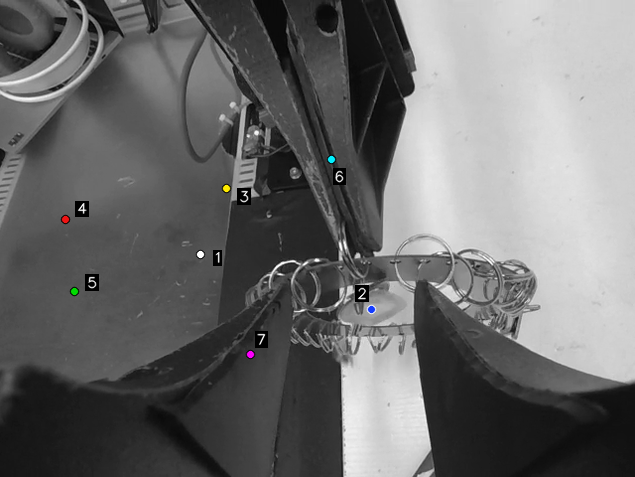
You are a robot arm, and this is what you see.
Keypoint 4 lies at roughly 56.7 centimetres from the camera.
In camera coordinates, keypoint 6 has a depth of 16.2 centimetres.
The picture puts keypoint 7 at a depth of 9.2 centimetres.
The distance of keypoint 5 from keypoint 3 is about 20.8 centimetres.
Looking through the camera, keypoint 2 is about 17.4 centimetres away.
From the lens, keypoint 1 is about 48.3 centimetres away.
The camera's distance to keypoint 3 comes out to 51.3 centimetres.
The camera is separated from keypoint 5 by 51.2 centimetres.
